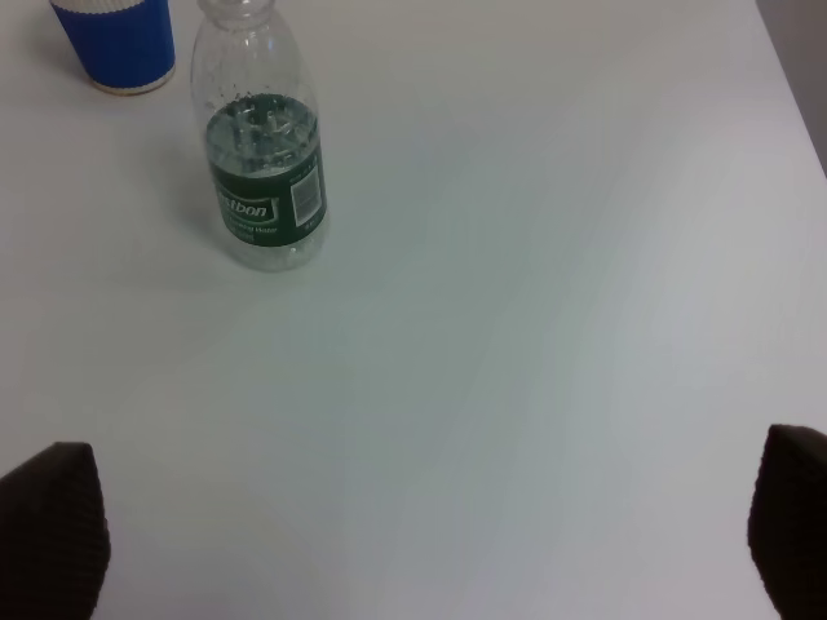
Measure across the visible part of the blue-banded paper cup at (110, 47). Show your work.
True size: about 6.3 cm
Edges: (73, 47), (173, 47)
Apparent size = 173 - 73 = 100 px
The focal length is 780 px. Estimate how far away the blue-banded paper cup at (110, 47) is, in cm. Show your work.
Distance = focal length * true size / apparent size = 780 * 6.3 / 100 = 49.1 cm
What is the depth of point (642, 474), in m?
0.38
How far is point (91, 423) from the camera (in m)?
0.39
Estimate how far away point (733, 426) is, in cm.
39.6
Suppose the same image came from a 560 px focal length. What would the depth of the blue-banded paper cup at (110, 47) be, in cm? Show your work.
Distance = focal length * true size / apparent size = 560 * 6.3 / 100 = 35.3 cm
